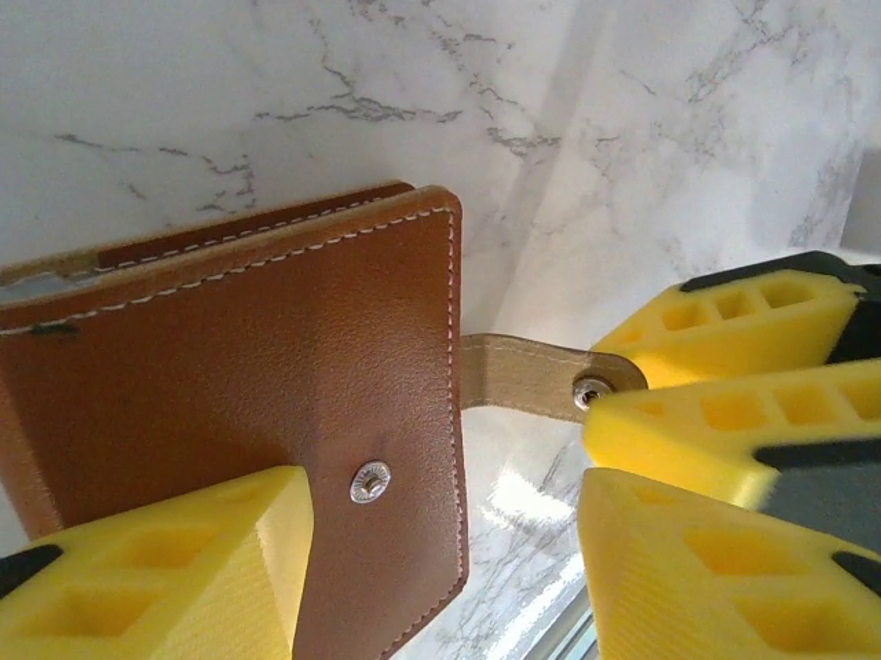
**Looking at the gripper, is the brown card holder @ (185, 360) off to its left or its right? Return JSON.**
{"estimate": "left"}

